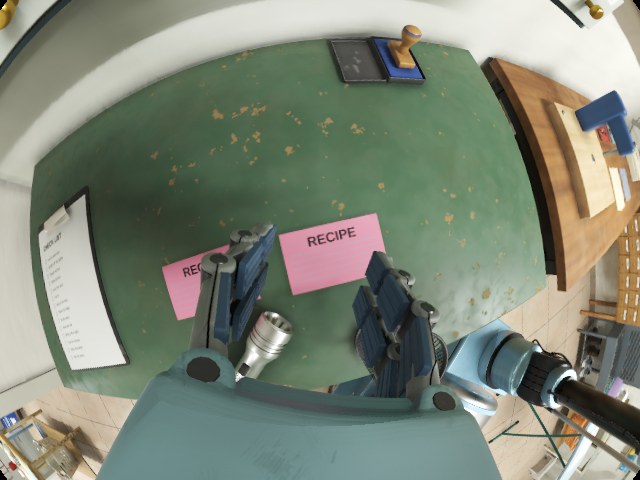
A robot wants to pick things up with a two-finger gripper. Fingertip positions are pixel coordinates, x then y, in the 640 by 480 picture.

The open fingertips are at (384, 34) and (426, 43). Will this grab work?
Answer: Yes

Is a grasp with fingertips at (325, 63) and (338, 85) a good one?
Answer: No

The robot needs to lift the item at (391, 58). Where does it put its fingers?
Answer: [[398, 31], [415, 52]]

